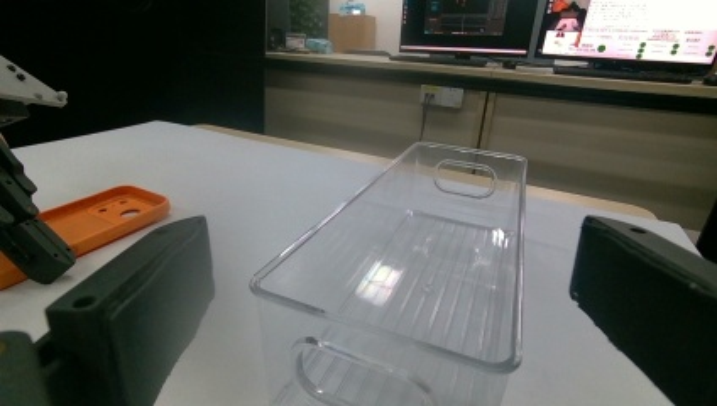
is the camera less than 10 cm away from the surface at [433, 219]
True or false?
false

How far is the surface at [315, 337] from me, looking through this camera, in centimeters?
The surface at [315, 337] sits about 13 cm away.

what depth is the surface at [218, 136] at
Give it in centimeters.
Depth: 60 cm.

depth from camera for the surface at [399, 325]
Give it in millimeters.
The surface at [399, 325] sits about 227 mm away.

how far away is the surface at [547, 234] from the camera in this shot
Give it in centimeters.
That's 35 cm.

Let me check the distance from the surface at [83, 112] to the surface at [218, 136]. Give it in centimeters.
They're about 79 cm apart.

